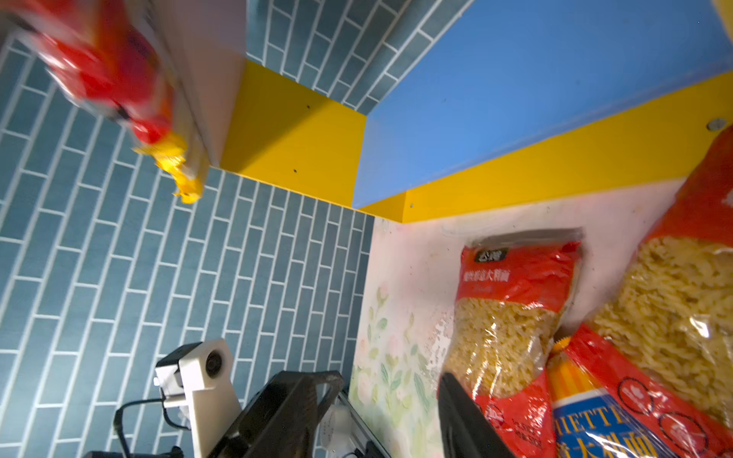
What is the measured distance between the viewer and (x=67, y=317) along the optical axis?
0.51 m

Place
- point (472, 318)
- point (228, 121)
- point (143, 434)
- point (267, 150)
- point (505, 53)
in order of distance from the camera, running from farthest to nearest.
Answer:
point (143, 434) > point (267, 150) > point (228, 121) > point (472, 318) > point (505, 53)

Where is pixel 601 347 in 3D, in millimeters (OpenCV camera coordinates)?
(193, 86, 217)

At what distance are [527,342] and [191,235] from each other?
0.69 metres

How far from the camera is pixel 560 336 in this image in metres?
0.29

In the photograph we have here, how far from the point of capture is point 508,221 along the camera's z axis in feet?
1.24

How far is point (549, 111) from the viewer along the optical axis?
0.672ft

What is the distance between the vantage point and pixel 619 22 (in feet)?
0.57

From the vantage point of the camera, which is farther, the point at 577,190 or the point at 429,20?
the point at 429,20

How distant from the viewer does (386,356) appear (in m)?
0.58

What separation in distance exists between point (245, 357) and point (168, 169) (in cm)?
51.4

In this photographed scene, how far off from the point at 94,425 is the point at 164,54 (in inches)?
27.98

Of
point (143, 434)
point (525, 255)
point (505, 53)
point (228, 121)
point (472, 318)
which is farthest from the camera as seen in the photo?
point (143, 434)

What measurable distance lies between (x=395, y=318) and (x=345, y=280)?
25.3 centimetres

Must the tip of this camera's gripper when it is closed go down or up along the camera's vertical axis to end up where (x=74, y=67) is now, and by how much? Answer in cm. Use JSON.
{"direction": "up", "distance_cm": 13.0}

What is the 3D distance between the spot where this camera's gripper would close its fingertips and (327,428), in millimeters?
683

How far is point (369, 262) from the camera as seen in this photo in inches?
29.65

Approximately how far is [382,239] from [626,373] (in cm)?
54.5

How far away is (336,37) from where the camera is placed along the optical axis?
1.711 ft

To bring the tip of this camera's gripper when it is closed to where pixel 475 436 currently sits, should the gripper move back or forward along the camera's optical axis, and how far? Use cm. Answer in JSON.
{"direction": "back", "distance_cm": 3.0}

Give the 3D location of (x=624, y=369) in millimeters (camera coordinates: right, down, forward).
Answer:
(197, 96, 202)

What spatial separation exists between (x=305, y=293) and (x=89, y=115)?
1.961 feet

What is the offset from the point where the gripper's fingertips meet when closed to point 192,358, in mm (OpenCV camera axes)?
(-134, 33, 98)

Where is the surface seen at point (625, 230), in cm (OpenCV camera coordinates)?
(25.5, -0.8, 26.0)

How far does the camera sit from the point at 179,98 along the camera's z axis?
0.23 metres

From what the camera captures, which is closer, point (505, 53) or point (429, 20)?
point (505, 53)

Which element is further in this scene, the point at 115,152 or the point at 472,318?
the point at 115,152
